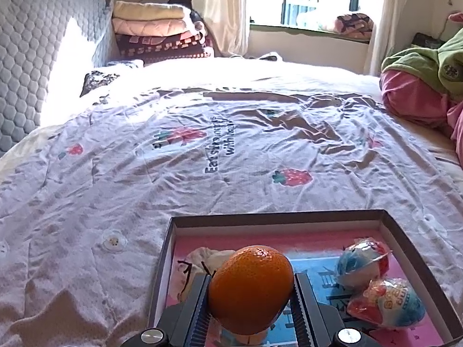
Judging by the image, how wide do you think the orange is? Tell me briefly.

The physical width of the orange comes out to 1.1 inches.

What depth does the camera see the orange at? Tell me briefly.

The z-distance from the camera to the orange is 4.0 inches.

